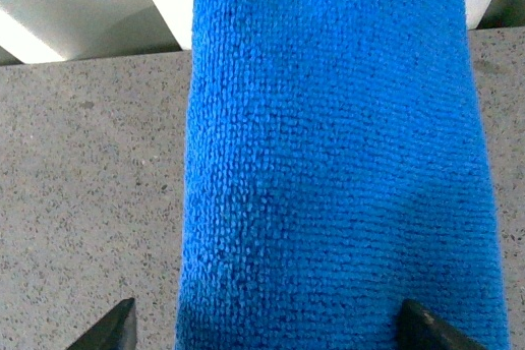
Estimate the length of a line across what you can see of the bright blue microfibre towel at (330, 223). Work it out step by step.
Actual size: about 8.7 cm
Edges: (183, 223), (497, 223)
Size in the image = 497 - 183 = 314 px
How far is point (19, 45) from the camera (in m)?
0.323
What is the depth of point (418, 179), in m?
0.107
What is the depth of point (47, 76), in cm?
33.6
